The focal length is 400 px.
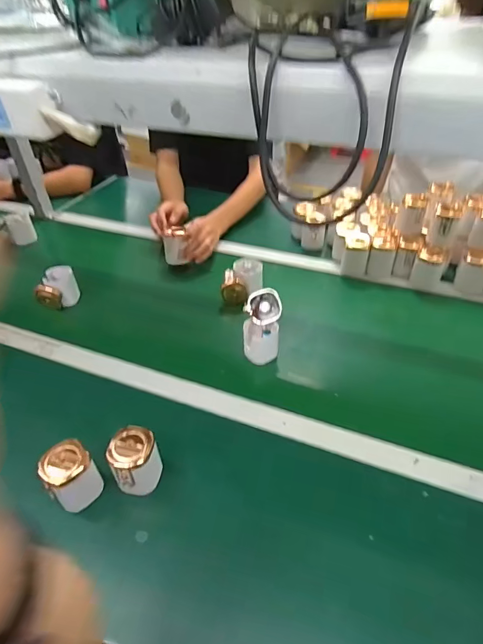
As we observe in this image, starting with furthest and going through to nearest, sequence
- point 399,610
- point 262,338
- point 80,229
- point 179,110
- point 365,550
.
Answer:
1. point 80,229
2. point 262,338
3. point 365,550
4. point 399,610
5. point 179,110

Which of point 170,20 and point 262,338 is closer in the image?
point 170,20

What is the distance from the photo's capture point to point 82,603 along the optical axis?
0.275 m

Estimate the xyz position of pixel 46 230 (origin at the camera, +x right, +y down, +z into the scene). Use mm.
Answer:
(-546, -255, 1113)

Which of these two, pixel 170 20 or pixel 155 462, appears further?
pixel 155 462

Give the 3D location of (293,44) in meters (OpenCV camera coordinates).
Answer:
(0.042, -0.227, 0.324)

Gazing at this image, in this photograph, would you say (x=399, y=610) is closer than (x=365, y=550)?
Yes

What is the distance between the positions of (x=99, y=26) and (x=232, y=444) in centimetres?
53.1

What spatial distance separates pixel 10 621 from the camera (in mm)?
170

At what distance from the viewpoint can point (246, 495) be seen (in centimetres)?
55.1

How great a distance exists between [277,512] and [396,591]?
161mm

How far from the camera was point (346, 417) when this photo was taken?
0.946 metres

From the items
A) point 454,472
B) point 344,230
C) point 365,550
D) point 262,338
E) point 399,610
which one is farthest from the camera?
point 344,230

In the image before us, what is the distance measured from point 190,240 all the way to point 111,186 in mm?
598

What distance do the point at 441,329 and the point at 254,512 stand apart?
24.26 inches

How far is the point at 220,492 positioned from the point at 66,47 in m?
0.583

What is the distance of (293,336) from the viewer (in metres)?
0.923

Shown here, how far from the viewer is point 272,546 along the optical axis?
0.513 meters

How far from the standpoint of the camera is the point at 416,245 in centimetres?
83.8

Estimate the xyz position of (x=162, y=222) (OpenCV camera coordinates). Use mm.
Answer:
(-186, -232, 929)

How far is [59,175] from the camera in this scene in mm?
1121

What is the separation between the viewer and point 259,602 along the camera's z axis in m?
0.479

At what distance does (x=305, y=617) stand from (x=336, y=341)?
580mm
